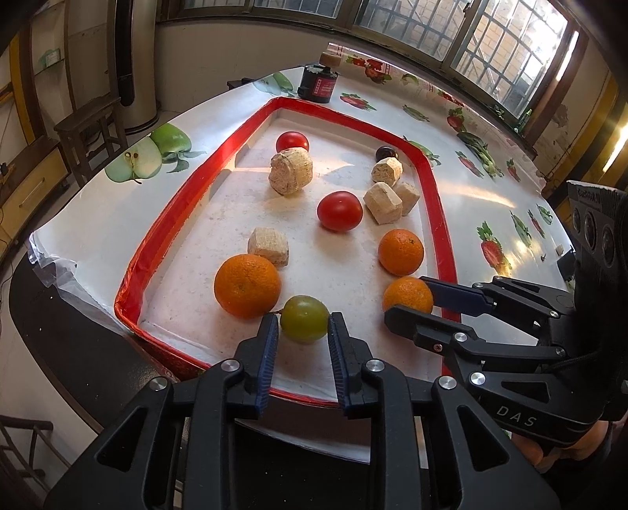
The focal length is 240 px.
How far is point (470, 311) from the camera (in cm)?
13.4
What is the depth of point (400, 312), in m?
0.126
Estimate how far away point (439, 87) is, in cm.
92.8
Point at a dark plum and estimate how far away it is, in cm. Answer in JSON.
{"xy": [386, 152], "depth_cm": 25.2}
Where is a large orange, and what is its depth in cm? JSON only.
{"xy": [247, 285], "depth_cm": 11.6}
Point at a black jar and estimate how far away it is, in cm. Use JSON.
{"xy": [318, 83], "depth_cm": 31.8}
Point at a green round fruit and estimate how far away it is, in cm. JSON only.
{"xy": [304, 319], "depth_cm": 12.1}
